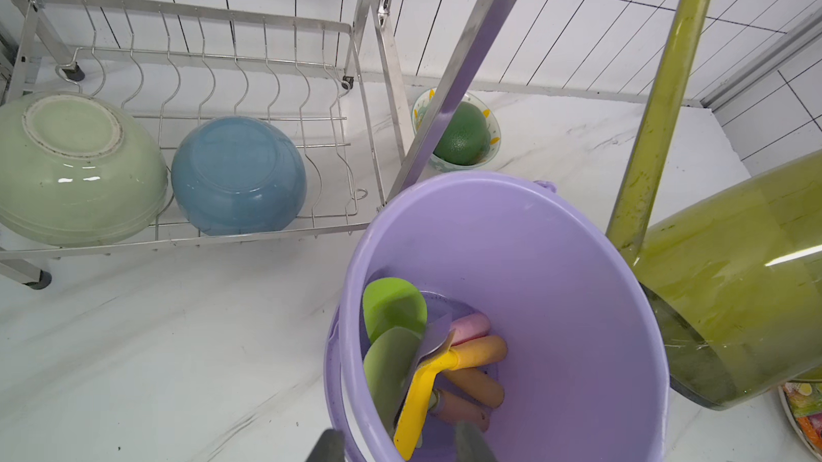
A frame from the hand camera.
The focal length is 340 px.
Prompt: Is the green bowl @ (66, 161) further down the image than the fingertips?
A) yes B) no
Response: B)

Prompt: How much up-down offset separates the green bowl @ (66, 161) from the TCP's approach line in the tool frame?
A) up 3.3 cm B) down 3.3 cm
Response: A)

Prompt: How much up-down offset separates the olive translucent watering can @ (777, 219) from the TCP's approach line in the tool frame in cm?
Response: Up 1.4 cm.

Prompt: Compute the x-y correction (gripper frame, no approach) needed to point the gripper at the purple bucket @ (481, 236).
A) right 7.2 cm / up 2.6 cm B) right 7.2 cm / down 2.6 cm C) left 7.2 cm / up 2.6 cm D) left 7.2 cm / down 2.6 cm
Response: B)

